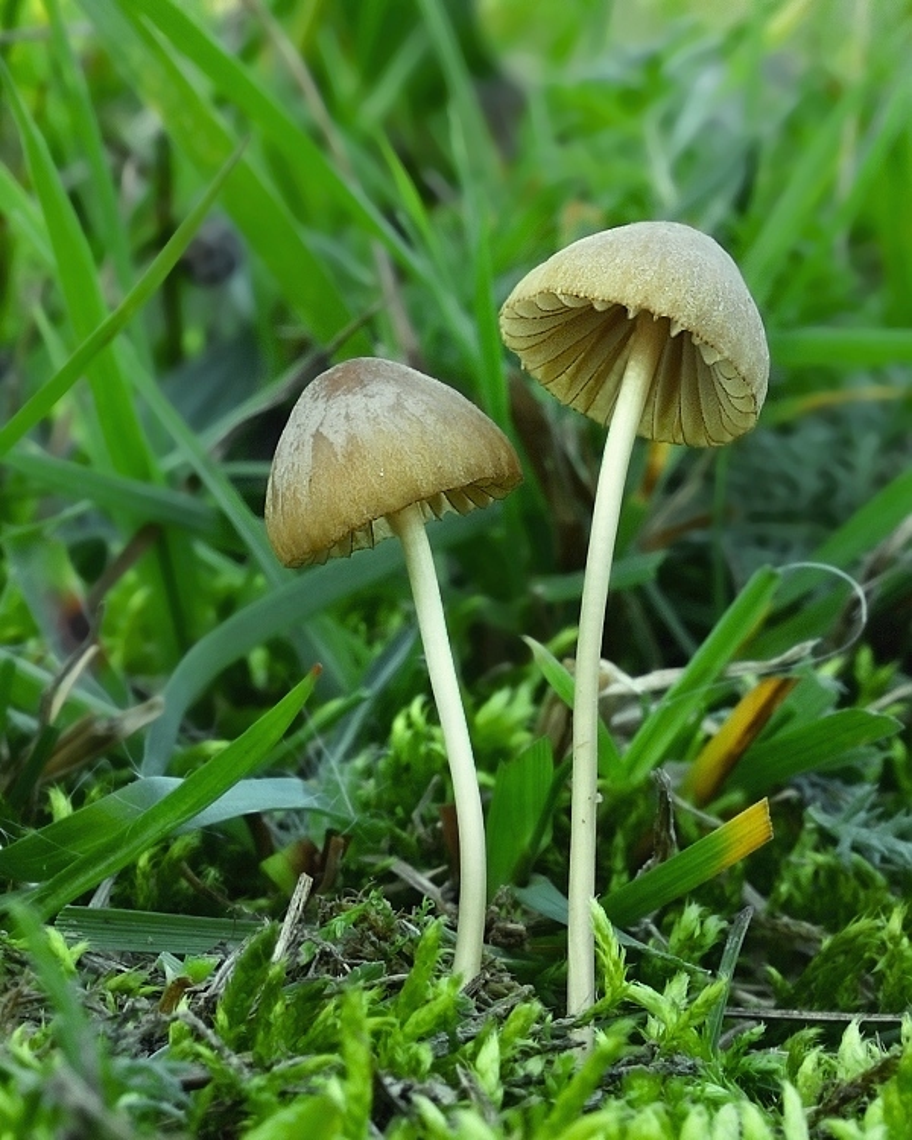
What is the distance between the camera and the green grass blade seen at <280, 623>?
13.6cm, roughly.
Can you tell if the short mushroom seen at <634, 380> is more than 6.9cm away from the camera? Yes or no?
yes
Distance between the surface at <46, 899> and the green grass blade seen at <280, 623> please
About 3.4cm.
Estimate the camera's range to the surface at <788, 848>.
Estimated at 13.3cm.
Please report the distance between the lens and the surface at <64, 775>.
Depth: 12.7cm.
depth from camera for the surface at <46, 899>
About 11.1cm.
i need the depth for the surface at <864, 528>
The surface at <864, 528> sits about 15.0cm away.
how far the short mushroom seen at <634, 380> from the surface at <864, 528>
I'd say 4.4cm.
